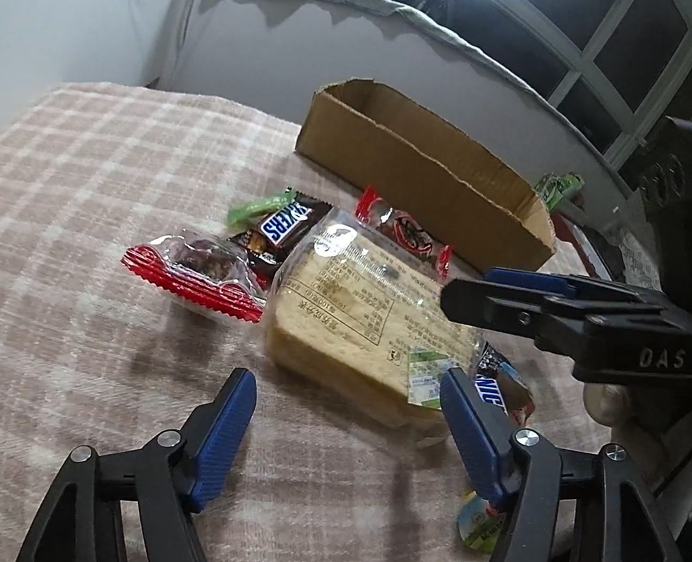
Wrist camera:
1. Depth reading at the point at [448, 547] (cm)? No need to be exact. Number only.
12
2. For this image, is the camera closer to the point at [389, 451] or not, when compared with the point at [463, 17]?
Yes.
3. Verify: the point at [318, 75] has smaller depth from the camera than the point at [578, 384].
No.
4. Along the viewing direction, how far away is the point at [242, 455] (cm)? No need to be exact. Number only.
12
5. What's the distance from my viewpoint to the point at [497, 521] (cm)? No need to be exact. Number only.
12
